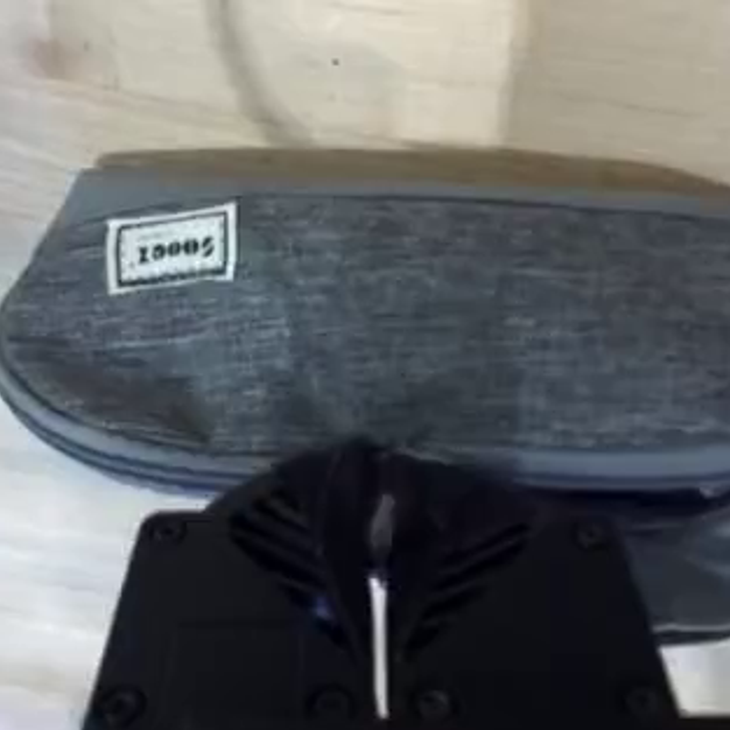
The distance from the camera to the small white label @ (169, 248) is 22.5 centimeters.
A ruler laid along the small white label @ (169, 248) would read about 3.6 centimeters.
